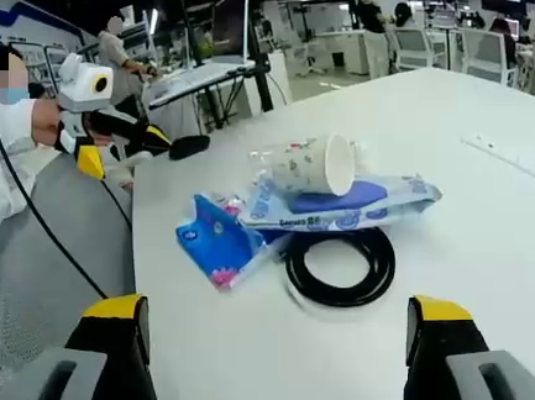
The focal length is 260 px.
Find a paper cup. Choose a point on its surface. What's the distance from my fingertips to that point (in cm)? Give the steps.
Where the fingertips would meet: pixel (294, 289), depth ≈ 12.8 cm
Paper cup: pixel (316, 166), depth ≈ 27.1 cm
Ahead = object depth - fingertip depth = 27.1 - 12.8 = 14.3 cm
Right of the fingertips ≈ 3.5 cm
Down from the fingertips ≈ -7.3 cm
Straight-line distance = √(ahead² + right² + down²) = √(14.3² + 3.5² + (-7.3)²) = 16.4 cm
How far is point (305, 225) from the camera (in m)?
0.256
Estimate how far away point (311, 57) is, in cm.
454.8
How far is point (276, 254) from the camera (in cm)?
27.8
